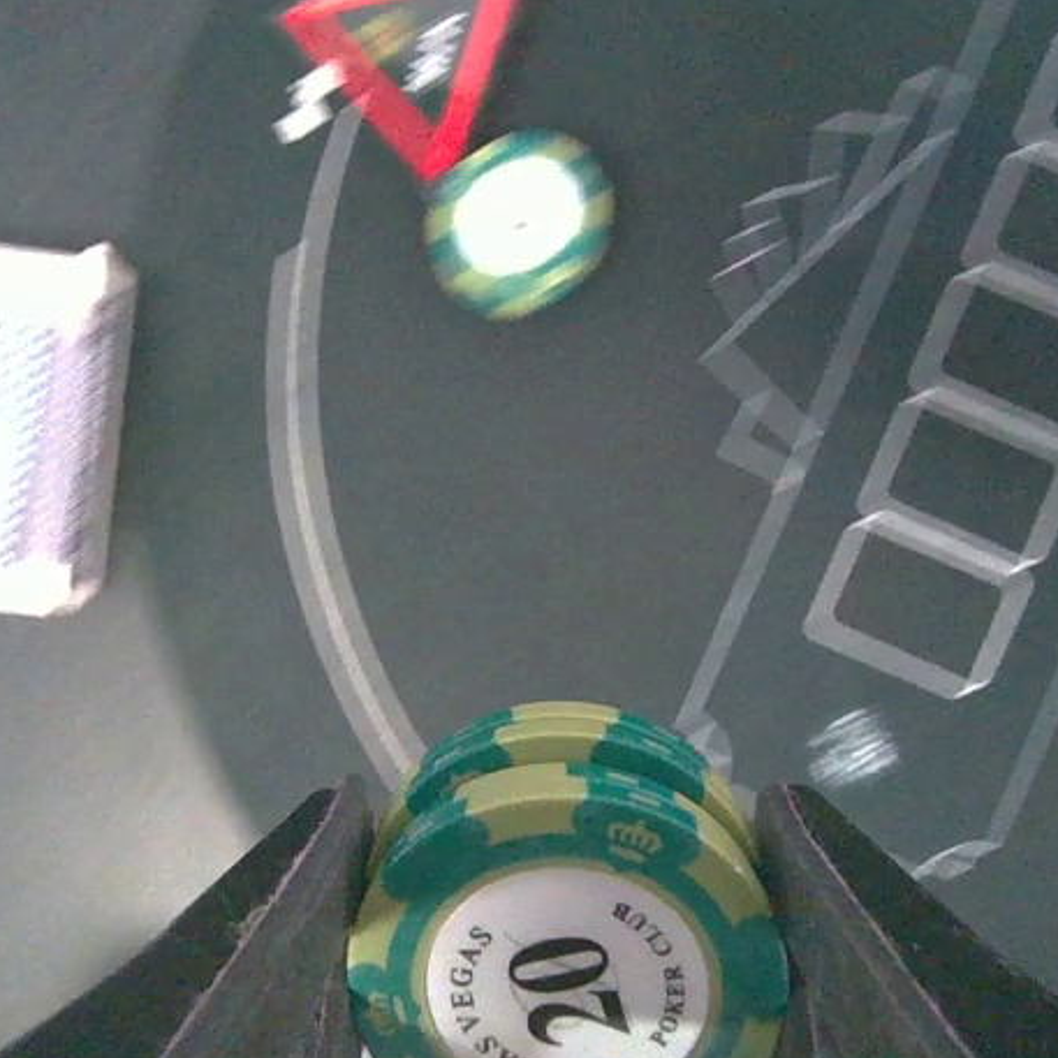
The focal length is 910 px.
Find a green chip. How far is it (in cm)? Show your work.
Location: (563, 917)
Edges: (357, 916), (772, 916)
Apparent size = 772 − 357 = 415 px
Real size ≈ 3.6 cm
Distance = focal length × real size / apparent size = 910 × 3.6 / 415 = 7.9 cm
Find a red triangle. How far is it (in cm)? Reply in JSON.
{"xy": [431, 149], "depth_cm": 23.8}
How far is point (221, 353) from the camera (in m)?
0.25
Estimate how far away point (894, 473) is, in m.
0.24
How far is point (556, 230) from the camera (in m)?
0.23
